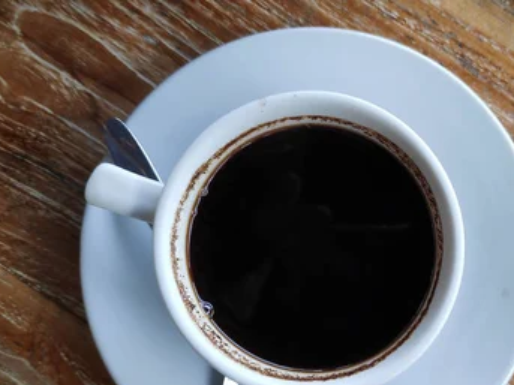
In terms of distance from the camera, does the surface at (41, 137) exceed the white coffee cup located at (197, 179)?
Yes

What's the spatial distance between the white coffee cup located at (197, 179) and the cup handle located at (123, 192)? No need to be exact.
Roughly 0.03 m

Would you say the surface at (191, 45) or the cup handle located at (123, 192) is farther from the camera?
The surface at (191, 45)

